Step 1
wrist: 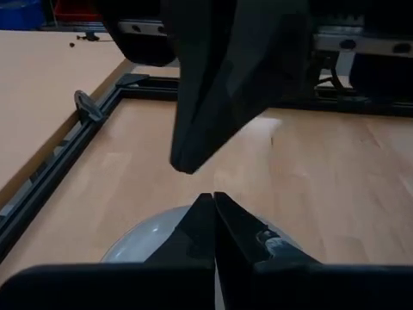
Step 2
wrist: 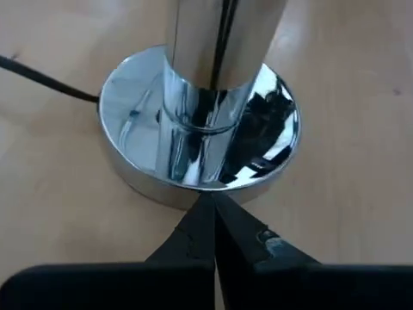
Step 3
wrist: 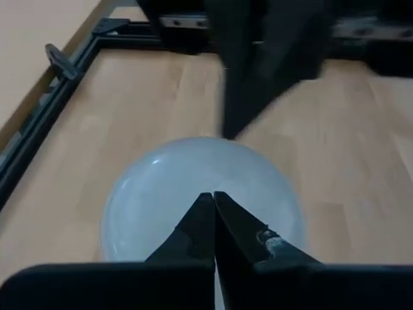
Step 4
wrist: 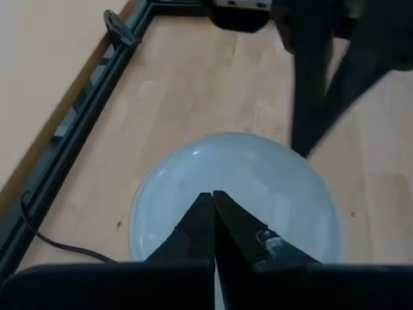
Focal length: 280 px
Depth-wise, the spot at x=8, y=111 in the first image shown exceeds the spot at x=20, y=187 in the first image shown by 14 centimetres.
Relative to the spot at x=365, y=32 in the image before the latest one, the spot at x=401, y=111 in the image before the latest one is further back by 25 centimetres.
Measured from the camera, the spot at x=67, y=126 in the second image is 15 centimetres away.
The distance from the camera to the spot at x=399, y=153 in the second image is 17 centimetres.
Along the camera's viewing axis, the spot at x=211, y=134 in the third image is 38 centimetres out.
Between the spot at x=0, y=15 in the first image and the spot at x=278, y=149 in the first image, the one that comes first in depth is the spot at x=278, y=149 in the first image.
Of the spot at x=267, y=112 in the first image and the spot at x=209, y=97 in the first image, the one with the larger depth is the spot at x=267, y=112 in the first image.
